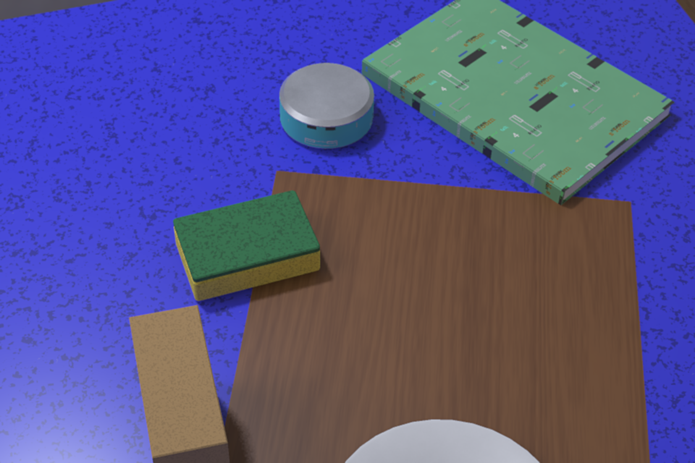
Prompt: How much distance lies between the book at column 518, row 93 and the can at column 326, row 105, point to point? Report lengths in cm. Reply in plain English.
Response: The distance separating the book at column 518, row 93 and the can at column 326, row 105 is roughly 18 centimetres.

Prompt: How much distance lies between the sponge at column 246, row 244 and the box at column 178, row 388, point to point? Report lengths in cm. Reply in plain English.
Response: The distance separating the sponge at column 246, row 244 and the box at column 178, row 388 is roughly 20 centimetres.

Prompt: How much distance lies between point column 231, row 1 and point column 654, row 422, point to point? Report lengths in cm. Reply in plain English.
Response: The distance separating point column 231, row 1 and point column 654, row 422 is roughly 61 centimetres.

